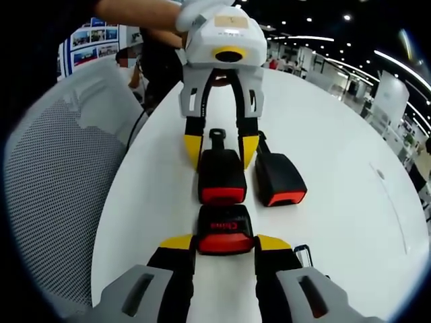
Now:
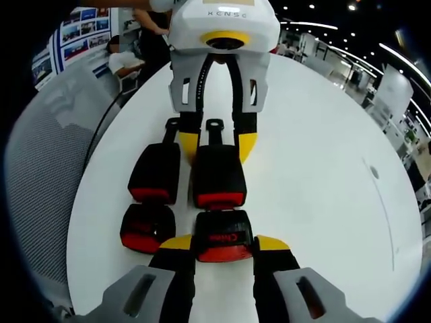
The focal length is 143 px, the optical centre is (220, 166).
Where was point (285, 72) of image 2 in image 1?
[294, 89]
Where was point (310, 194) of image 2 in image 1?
[337, 191]
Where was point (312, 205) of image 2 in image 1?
[341, 199]
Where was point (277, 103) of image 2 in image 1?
[296, 118]
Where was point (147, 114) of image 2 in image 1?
[182, 122]
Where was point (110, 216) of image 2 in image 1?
[161, 223]
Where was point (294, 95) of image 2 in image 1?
[308, 111]
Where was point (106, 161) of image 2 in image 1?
[145, 165]
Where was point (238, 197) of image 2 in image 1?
moved
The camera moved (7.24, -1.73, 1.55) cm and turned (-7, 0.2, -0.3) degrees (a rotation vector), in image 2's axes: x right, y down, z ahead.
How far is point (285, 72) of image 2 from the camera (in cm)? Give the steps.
Same point in image 1: (294, 89)
Lens distortion: too large to triangulate
Depth ≈ 53.4 cm
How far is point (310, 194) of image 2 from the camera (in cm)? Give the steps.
Same point in image 1: (337, 191)
Lens distortion: too large to triangulate
Depth ≈ 16.7 cm
